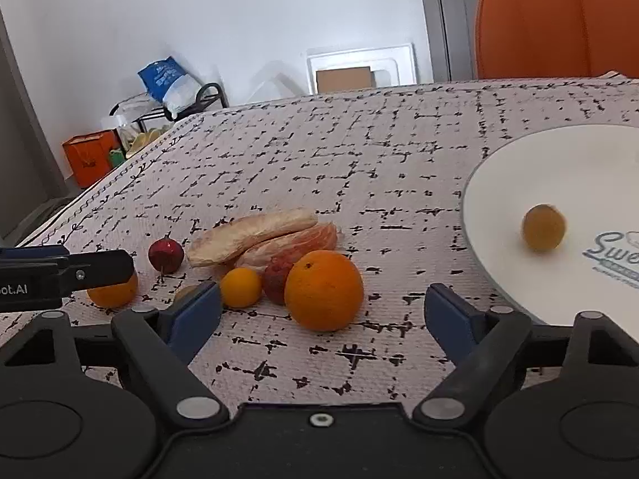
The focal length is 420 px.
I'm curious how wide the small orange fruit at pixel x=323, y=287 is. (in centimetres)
Around 3.9 centimetres
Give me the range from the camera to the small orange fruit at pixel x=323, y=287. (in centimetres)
Around 19.7 centimetres
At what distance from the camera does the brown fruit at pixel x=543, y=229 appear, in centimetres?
Around 20.3 centimetres
